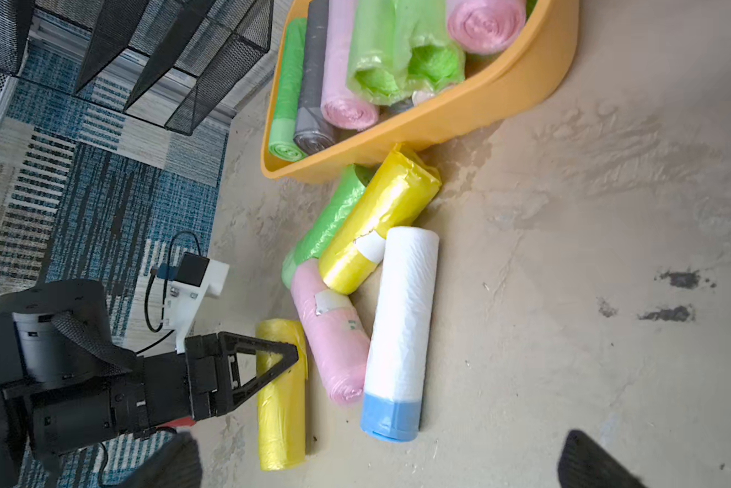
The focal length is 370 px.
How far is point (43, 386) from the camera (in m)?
0.27
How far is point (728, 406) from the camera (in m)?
0.17
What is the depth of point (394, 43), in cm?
26.6
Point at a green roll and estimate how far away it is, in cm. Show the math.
Location: (356, 175)
Edge pixels: (285, 284), (363, 167)
Apparent span = sqrt((363 - 285)**2 + (284 - 167)**2) = 141 px
Physical span ~ 14.8 cm
Distance from the camera = focal length * physical span / apparent span = 370 * 14.8 / 141 = 38.8 cm
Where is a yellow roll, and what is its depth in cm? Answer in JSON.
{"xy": [403, 186], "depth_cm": 30.0}
